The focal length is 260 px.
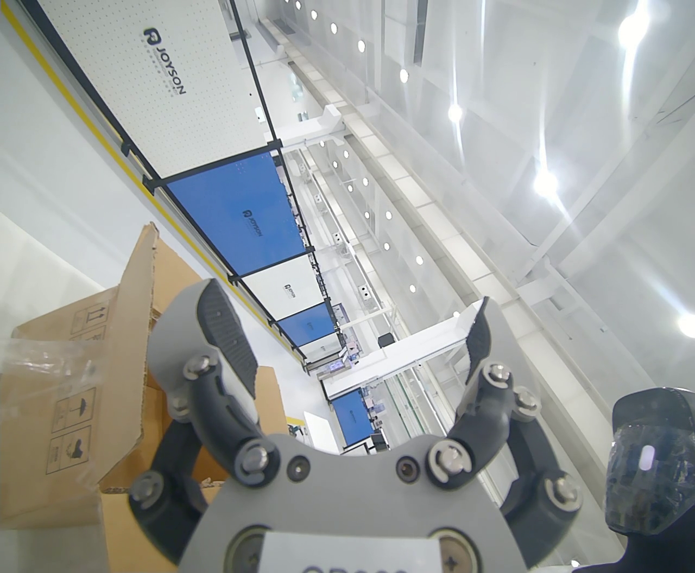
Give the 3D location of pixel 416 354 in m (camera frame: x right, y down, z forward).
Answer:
(1.349, 1.481, 5.681)

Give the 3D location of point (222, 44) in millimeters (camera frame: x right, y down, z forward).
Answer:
(-880, -1603, 1605)

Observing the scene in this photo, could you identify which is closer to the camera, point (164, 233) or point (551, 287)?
point (164, 233)

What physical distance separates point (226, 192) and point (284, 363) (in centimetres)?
299.4

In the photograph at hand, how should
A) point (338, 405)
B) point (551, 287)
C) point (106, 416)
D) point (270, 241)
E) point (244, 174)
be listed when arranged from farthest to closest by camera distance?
point (338, 405) → point (551, 287) → point (270, 241) → point (244, 174) → point (106, 416)

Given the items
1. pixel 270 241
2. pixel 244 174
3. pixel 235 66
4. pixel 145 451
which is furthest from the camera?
pixel 270 241

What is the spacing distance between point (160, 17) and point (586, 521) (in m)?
8.67

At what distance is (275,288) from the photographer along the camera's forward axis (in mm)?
3812

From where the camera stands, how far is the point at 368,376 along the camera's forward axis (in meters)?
5.83

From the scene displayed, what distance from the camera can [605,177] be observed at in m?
3.12

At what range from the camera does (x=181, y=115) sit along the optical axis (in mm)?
1828

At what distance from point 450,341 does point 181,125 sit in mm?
5508

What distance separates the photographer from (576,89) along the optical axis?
300.9 cm

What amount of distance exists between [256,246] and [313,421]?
209.2 centimetres

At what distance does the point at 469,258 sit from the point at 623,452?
571.4cm

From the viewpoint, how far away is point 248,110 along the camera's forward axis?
77.52 inches

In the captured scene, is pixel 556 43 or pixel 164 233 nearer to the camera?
pixel 164 233

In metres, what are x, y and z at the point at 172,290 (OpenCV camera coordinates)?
(-0.301, 0.006, 0.418)

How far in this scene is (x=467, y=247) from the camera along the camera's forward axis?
18.772 feet

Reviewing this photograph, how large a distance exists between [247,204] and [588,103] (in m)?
4.28

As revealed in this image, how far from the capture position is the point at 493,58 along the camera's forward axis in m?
3.80

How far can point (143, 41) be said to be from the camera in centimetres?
144.5

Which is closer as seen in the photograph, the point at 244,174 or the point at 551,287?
the point at 244,174
